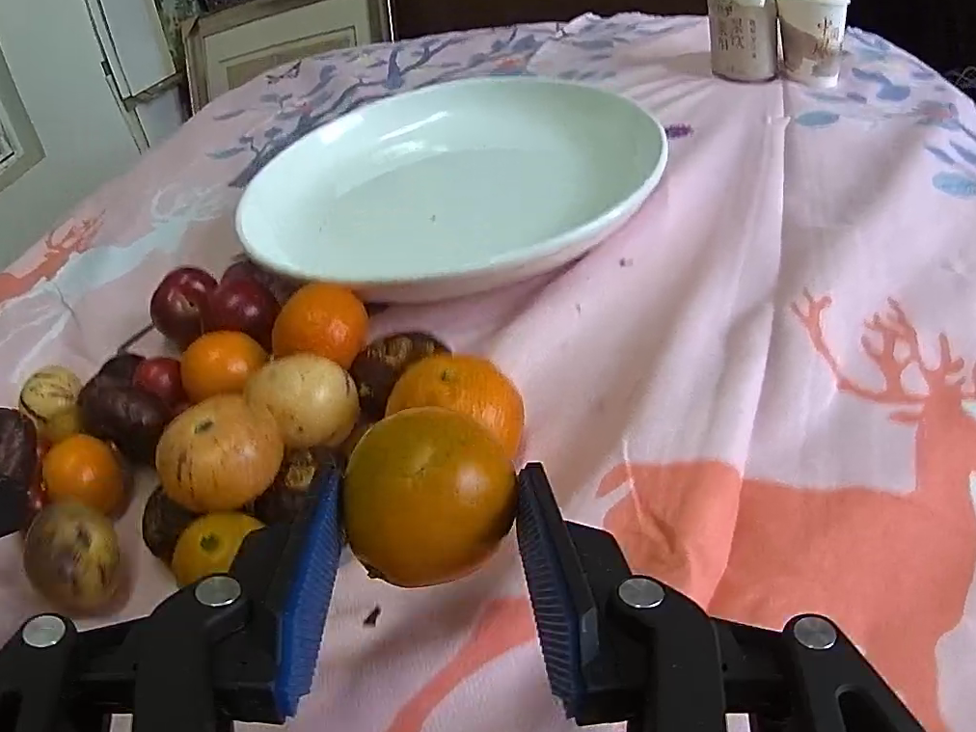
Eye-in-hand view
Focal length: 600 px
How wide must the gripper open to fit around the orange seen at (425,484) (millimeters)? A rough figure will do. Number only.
33
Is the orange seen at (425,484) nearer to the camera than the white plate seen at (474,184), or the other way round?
orange
